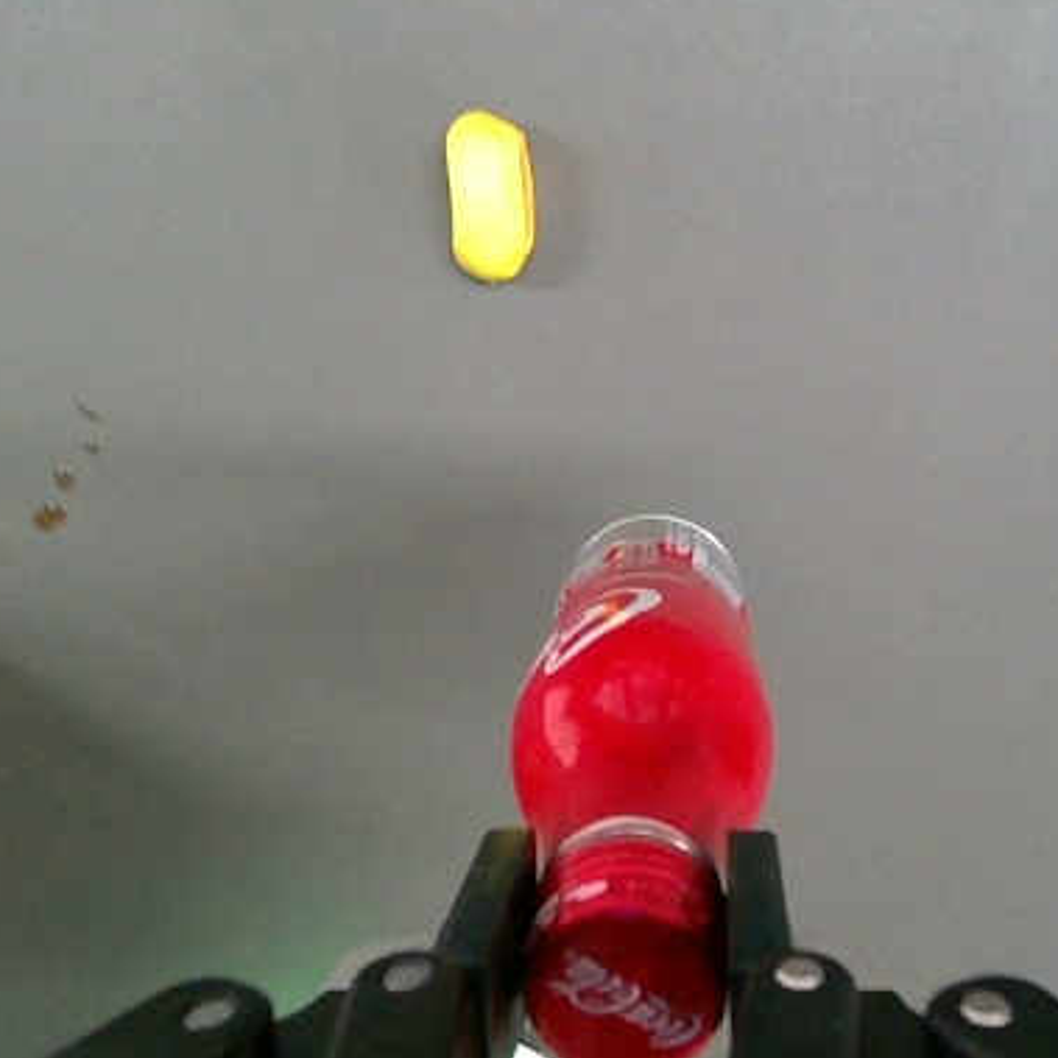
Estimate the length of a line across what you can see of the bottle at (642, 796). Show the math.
True size ≈ 4.2 cm
Opposite edges: (517, 796), (763, 796)
Size in the image = 763 - 517 = 246 px
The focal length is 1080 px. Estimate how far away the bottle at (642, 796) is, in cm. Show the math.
Distance = focal length · true size / size in the image = 1080 · 4.2 / 246 = 18.4 cm
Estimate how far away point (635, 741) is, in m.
0.173
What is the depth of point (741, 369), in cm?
60.0
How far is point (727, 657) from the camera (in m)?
0.195
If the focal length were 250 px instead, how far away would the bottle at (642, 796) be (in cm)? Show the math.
Distance = focal length · true size / size in the image = 250 · 4.2 / 246 = 4.3 cm
